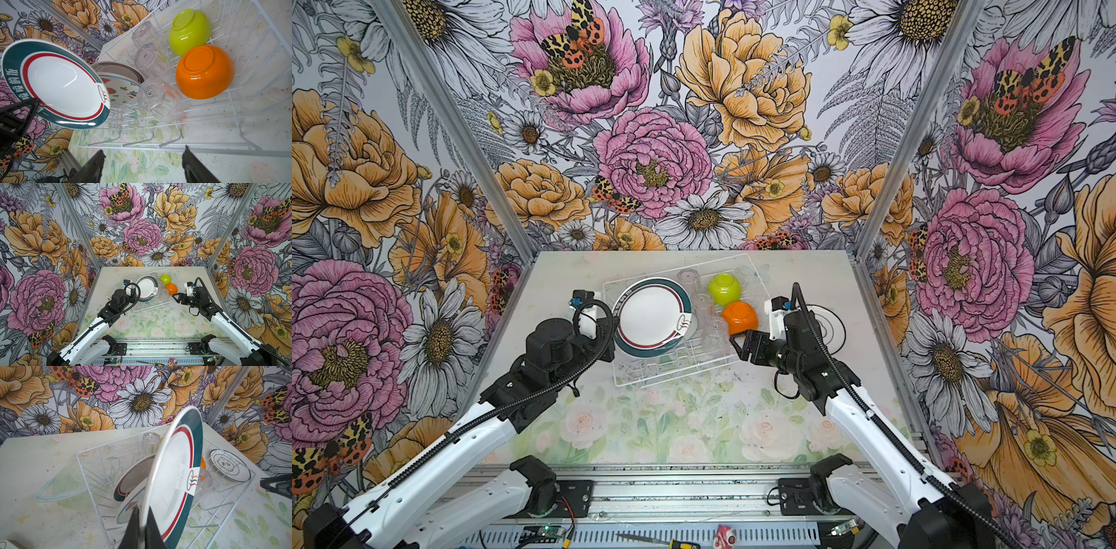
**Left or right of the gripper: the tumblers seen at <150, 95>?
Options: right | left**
right

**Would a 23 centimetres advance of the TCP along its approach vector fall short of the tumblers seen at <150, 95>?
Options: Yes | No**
No

